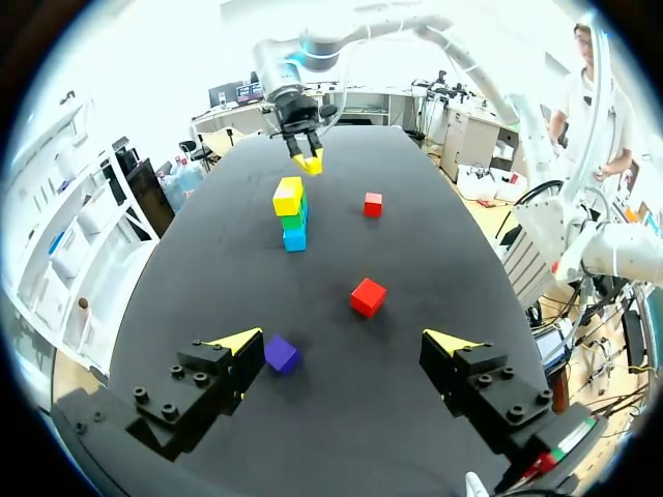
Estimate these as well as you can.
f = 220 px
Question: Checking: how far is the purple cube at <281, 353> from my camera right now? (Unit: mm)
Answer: about 204 mm

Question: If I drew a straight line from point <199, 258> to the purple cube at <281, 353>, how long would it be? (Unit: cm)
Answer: about 25.0 cm

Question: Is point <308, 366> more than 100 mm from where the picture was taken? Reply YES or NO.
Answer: YES

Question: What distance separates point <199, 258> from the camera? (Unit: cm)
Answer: about 33.2 cm

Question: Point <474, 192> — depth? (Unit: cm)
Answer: about 171.4 cm

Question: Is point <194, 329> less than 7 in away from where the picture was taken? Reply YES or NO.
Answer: NO

